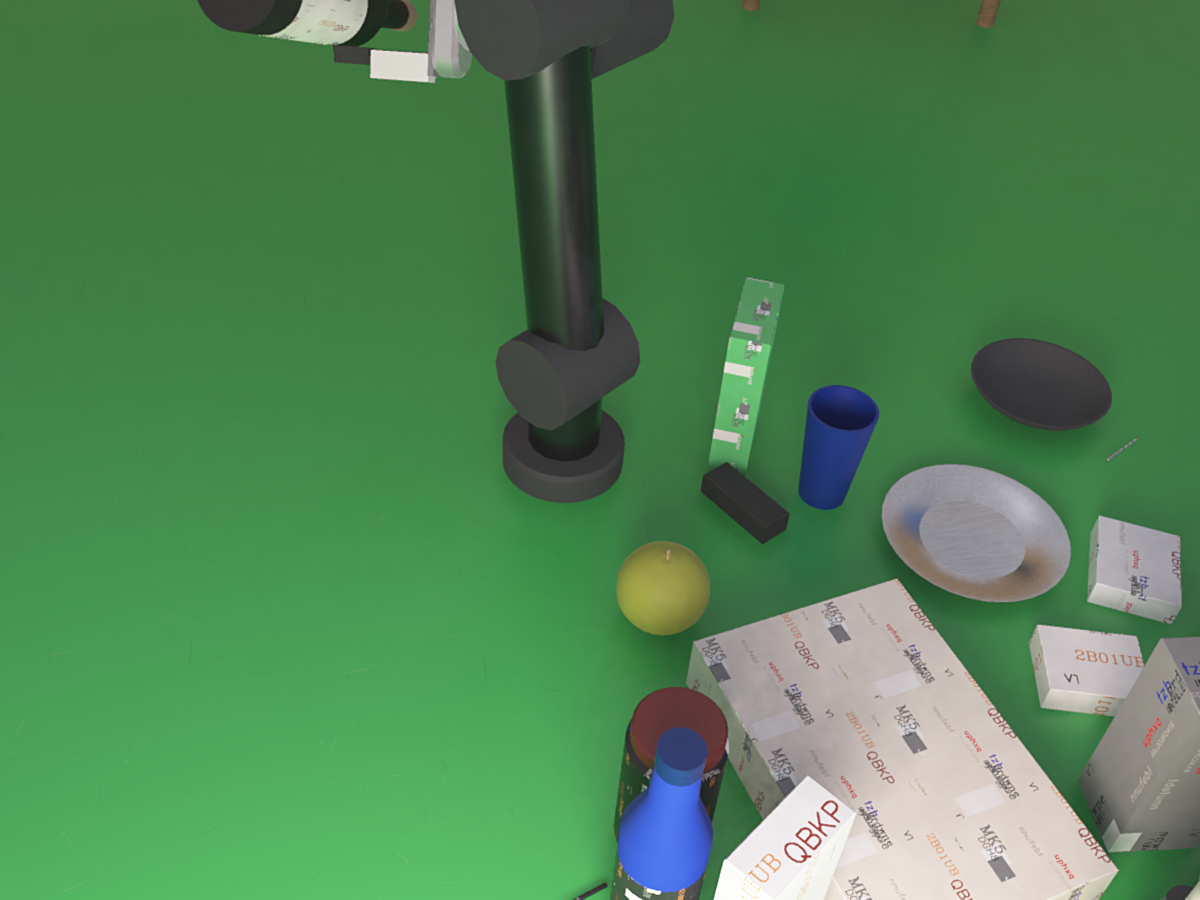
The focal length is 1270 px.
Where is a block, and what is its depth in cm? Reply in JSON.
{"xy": [745, 502], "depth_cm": 119.2}
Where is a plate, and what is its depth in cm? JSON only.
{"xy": [976, 533], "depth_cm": 121.1}
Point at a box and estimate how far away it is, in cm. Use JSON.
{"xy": [1084, 669], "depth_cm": 107.1}
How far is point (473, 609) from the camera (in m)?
1.111
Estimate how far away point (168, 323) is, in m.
1.370
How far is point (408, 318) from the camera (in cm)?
140.2
